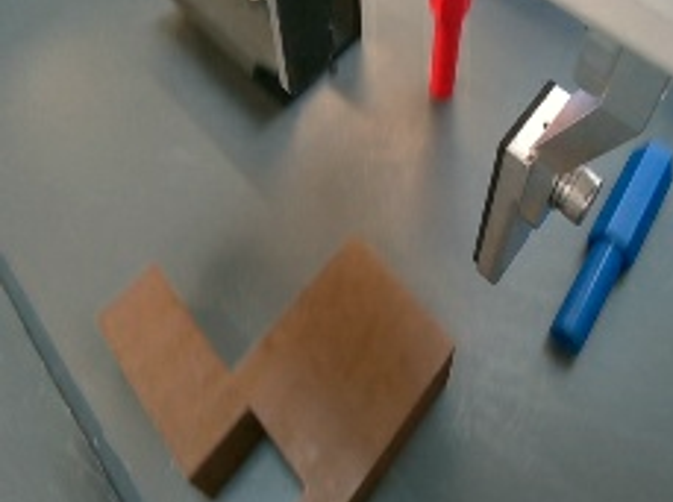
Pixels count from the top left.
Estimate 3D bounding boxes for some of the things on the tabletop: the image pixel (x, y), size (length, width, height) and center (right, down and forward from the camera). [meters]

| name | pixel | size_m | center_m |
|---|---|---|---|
| blue plastic peg | [645, 180] | [0.101, 0.022, 0.021] | [0.135, -0.002, 0.216] |

